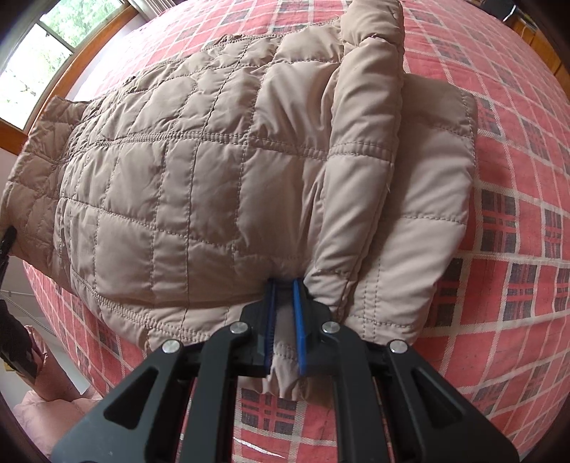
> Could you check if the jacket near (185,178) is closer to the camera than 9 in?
yes
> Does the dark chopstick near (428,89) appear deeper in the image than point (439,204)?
not in the image
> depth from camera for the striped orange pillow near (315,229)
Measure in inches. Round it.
not in the image
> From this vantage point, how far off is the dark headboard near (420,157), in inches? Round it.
dark headboard not visible
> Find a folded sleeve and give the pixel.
(360,171)
